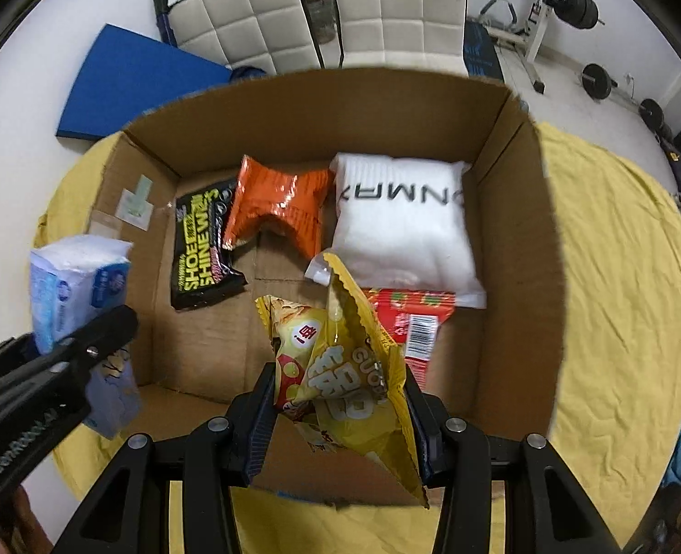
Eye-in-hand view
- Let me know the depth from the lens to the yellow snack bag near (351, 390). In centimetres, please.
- ~8.5 cm.
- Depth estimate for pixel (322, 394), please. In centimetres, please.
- ~8.8 cm.
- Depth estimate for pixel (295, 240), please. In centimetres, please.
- ~21.7 cm.
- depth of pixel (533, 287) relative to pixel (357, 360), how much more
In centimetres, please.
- ~5.1 cm.
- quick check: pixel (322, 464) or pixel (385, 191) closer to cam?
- Pixel (322, 464).
